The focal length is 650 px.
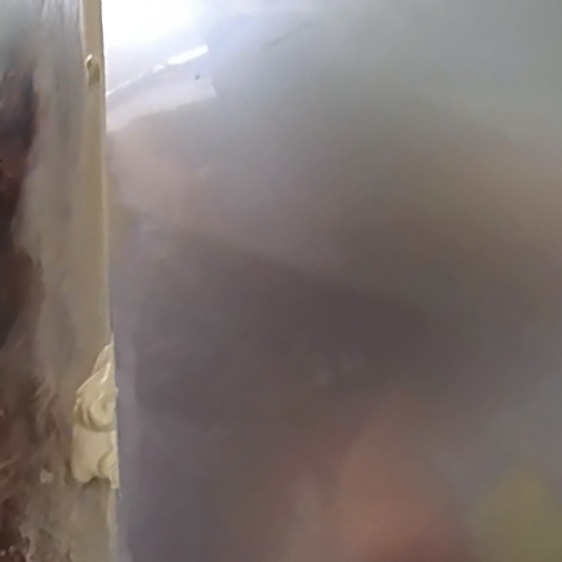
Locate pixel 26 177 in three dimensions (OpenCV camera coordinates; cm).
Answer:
(-9.2, -3.8, 24.0)

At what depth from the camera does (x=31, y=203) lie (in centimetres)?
22.9

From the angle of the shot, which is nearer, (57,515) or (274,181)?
(57,515)

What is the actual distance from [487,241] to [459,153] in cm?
4.3

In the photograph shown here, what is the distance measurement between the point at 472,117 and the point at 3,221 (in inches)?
7.76

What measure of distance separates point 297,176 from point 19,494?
0.23 meters

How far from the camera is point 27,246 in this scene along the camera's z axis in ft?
0.74

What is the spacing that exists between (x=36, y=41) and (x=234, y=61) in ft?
0.50

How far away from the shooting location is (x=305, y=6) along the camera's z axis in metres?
0.34

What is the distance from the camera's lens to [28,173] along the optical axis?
238 mm

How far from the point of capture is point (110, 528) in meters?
0.17

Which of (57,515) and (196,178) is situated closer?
(57,515)

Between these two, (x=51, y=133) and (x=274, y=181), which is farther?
(x=274, y=181)

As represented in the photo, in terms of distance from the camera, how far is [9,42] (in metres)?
0.28

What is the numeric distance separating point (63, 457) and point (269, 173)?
239mm

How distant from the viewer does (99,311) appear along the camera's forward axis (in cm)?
19.2

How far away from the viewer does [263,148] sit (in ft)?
1.28

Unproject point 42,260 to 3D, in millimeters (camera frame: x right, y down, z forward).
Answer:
(-77, -7, 216)

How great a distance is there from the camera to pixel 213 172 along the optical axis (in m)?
0.41

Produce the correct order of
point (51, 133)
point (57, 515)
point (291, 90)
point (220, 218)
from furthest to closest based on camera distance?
point (220, 218) → point (291, 90) → point (51, 133) → point (57, 515)

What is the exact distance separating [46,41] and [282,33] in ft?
0.48

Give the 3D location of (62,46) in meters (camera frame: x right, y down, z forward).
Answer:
(-0.082, -0.088, 0.242)

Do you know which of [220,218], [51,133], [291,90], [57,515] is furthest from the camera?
[220,218]
